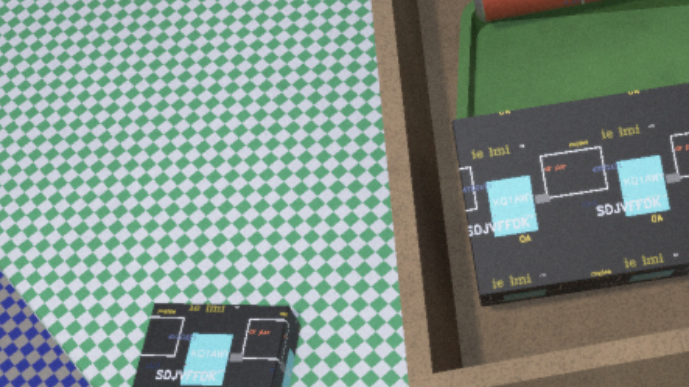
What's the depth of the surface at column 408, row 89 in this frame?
About 775 mm.
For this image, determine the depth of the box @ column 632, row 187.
About 707 mm.
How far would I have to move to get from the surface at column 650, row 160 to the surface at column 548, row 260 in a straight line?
About 73 mm.
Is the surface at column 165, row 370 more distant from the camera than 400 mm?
Yes.
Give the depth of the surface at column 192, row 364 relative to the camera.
About 793 mm.
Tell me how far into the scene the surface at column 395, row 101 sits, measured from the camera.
About 739 mm.
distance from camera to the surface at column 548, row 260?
About 706 mm.
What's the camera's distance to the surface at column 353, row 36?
About 932 mm.
